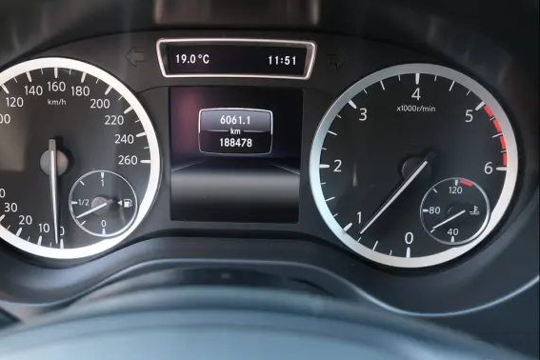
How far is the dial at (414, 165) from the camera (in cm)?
38.1
